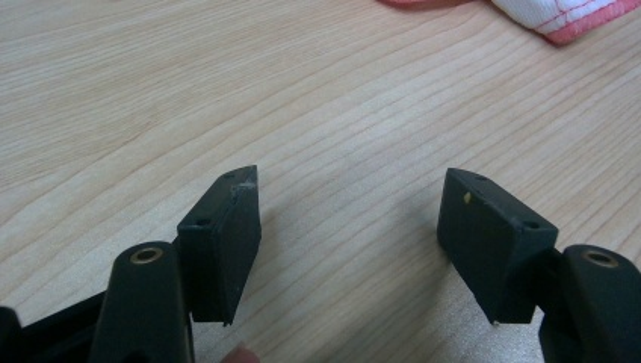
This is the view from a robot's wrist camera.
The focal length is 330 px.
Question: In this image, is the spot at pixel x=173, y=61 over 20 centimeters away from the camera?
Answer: no

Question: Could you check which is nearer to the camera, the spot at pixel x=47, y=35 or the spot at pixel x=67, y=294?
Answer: the spot at pixel x=67, y=294

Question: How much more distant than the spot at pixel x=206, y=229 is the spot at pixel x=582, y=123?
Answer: 6.6 centimeters

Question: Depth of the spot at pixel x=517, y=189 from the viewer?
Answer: 11.5 centimeters

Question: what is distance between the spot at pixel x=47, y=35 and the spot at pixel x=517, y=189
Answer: 21.4 centimeters

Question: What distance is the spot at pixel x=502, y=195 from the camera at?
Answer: 7.5 centimeters

